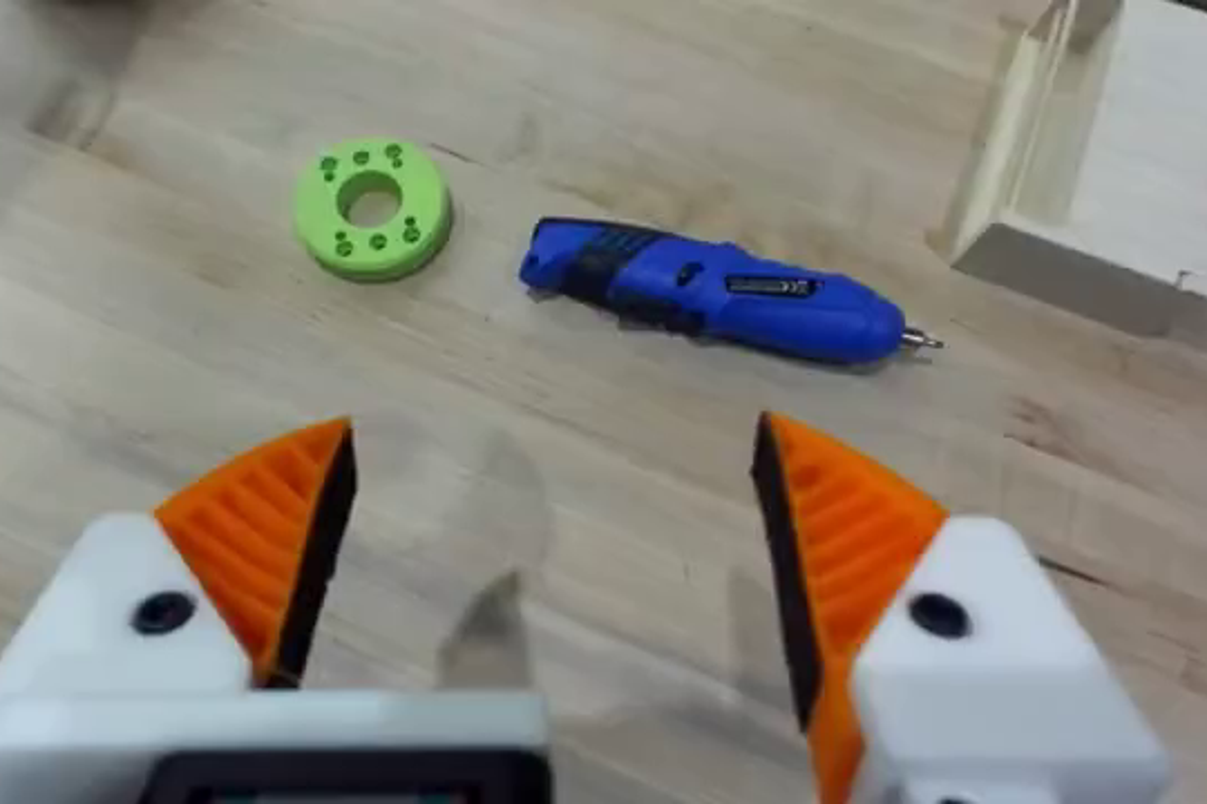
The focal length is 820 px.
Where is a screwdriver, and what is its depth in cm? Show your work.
Location: (714, 284)
Opposite edges: (528, 251), (921, 335)
Span in the image = √((921 − 528)² + (335 − 251)²) = 402 px
Real span ≈ 22.3 cm
Distance from the camera = focal length × real span / span in the image = 820 × 22.3 / 402 = 45.5 cm
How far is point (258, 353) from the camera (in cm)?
46.2
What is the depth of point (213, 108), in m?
0.516
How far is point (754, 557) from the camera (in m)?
0.423
